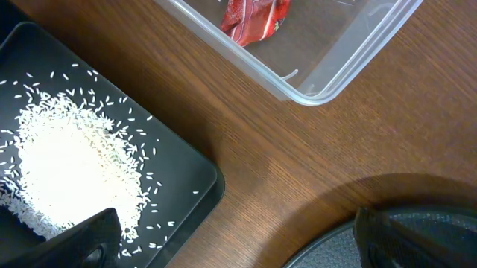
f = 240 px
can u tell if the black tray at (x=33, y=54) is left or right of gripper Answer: left
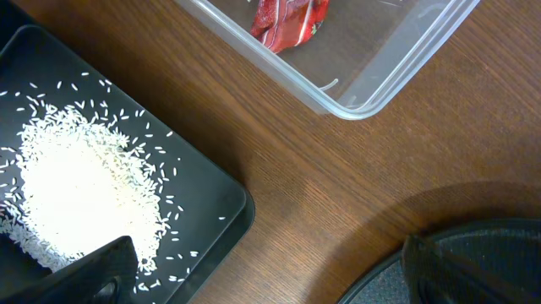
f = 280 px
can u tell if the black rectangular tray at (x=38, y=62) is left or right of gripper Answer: left
